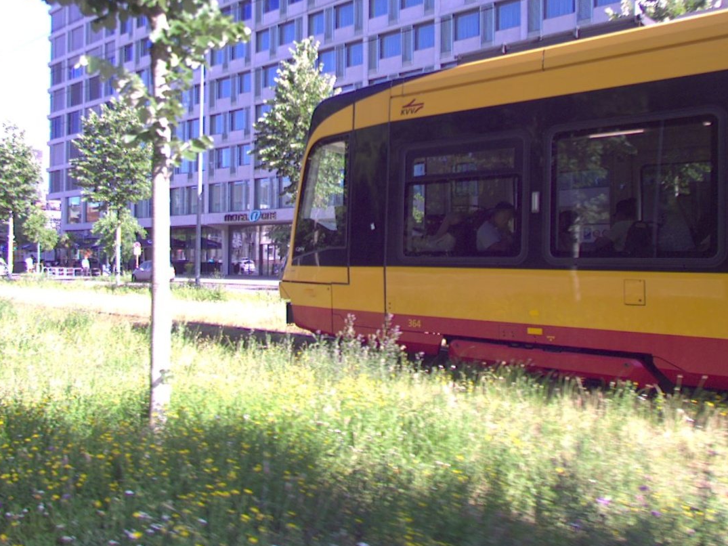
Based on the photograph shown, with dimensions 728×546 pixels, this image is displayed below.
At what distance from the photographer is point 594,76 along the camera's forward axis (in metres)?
6.07

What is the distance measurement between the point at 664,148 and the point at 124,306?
14.2m

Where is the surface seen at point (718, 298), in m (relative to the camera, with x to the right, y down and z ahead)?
(2.80, 0.19, 5.41)

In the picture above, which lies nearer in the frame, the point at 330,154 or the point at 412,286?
the point at 412,286

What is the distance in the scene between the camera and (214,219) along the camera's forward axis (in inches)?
2161

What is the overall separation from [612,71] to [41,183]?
106 feet

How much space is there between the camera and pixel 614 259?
19.4 feet

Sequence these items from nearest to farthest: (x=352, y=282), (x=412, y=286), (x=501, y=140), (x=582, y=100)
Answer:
(x=582, y=100) < (x=501, y=140) < (x=412, y=286) < (x=352, y=282)

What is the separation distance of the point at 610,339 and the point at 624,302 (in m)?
0.34

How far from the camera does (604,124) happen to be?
6058 mm

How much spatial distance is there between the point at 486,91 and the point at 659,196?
2.00m

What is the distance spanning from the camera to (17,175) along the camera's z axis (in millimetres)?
31948

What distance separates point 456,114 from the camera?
7013mm

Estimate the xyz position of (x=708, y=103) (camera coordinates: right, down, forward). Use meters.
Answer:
(2.76, -1.33, 5.42)

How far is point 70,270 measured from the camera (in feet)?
213

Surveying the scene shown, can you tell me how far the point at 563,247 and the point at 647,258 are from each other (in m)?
0.83

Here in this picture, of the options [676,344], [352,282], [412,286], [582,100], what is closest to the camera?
[676,344]

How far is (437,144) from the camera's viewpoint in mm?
7088

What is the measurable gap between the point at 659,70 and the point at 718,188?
1.12 m

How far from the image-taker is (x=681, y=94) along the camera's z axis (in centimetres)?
554

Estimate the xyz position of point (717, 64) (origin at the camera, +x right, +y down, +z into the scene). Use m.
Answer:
(2.86, -1.65, 5.45)

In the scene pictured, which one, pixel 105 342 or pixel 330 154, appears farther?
pixel 105 342

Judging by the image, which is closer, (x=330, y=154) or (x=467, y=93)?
(x=467, y=93)
